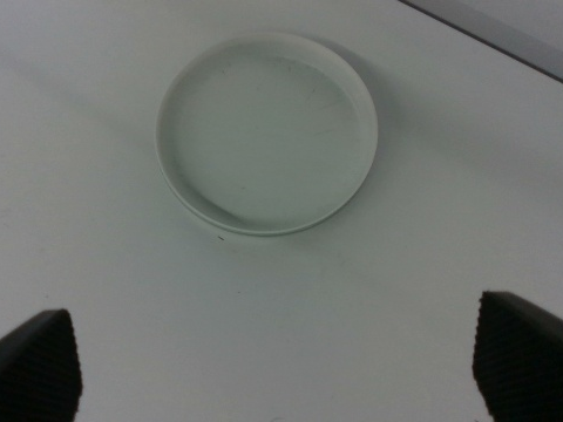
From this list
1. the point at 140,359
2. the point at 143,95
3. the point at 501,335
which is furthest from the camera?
the point at 143,95

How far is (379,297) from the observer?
16.71 inches

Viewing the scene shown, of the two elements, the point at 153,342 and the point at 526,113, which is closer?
the point at 153,342

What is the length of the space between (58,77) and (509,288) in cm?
43.0

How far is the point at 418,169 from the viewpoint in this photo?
465 millimetres

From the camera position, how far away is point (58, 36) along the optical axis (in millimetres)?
491

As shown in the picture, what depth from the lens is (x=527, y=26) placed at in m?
0.56

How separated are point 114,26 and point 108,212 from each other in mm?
187

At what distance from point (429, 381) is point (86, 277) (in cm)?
27.7

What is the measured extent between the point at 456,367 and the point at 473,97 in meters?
0.24

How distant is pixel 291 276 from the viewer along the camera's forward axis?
0.43 metres

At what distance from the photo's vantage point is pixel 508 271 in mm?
438

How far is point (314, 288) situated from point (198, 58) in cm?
23.1

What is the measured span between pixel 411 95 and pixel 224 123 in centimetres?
17.1

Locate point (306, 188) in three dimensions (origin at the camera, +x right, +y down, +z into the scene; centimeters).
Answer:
(2.1, -1.9, 45.1)

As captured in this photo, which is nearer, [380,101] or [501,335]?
[501,335]

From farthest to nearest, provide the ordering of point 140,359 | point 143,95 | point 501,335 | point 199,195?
1. point 143,95
2. point 199,195
3. point 140,359
4. point 501,335

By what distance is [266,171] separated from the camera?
0.46 meters

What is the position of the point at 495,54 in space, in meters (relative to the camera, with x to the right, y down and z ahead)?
(0.199, -0.146, 0.505)

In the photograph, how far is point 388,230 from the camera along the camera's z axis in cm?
44.4

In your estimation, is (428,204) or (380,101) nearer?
(428,204)

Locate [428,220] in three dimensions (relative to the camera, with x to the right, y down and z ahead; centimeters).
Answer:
(12.2, 0.8, 44.9)

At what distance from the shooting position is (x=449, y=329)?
418 millimetres
